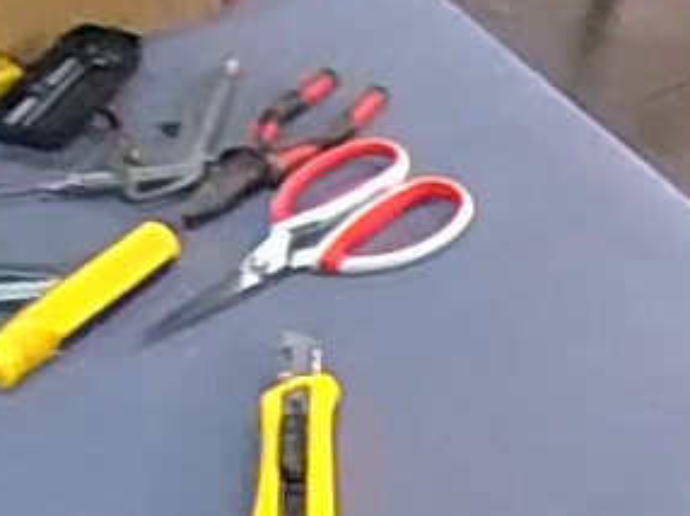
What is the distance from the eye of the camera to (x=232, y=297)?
28.39 inches

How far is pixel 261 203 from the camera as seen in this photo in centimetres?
77.1

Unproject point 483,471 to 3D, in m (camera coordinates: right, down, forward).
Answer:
(0.063, 0.096, 0.641)

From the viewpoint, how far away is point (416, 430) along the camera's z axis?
660 mm

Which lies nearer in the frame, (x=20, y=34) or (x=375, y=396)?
(x=375, y=396)

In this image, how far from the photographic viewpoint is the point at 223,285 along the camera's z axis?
727mm

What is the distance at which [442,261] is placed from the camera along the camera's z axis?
73.7 centimetres

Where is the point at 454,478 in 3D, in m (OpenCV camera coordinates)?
(0.050, 0.099, 0.637)

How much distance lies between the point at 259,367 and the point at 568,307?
0.520 feet

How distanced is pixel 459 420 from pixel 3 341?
21.8 cm

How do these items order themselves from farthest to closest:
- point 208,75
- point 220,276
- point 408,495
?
1. point 208,75
2. point 220,276
3. point 408,495

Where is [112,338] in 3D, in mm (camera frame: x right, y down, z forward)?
(-113, 39, 699)

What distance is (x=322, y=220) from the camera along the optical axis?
75.5 cm

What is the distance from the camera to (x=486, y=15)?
2.777 m

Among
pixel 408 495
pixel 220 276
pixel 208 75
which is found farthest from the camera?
pixel 208 75

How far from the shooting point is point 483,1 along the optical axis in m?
2.793

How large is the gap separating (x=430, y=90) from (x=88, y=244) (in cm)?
23.2

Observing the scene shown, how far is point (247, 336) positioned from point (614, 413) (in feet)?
0.596

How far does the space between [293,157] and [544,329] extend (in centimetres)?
18.2

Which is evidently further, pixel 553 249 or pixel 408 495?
pixel 553 249

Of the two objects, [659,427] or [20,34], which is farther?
[20,34]

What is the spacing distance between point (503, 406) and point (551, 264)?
95mm

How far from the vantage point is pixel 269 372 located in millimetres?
684
